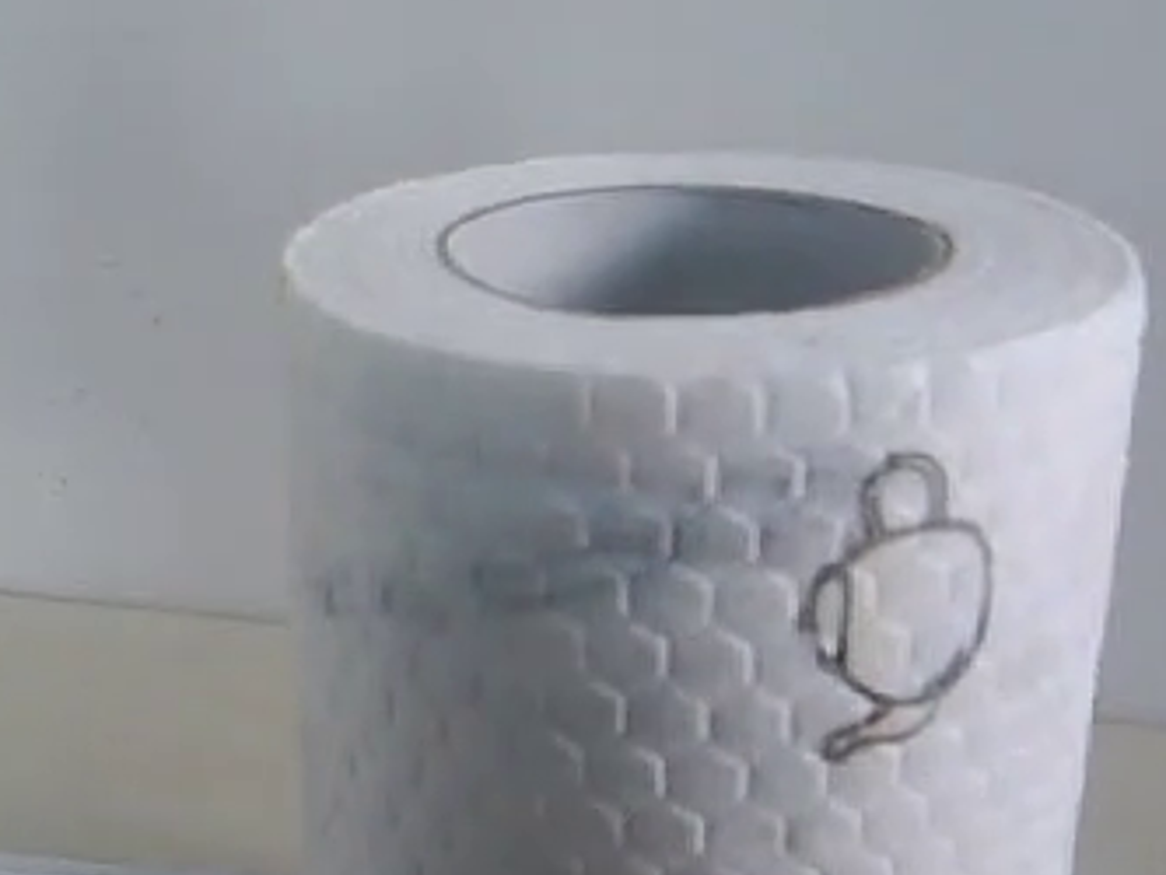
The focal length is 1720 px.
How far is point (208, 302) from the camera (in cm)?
59.2
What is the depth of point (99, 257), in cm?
59.9
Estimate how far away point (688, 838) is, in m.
0.15
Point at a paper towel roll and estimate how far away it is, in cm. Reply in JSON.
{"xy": [705, 509], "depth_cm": 13.8}
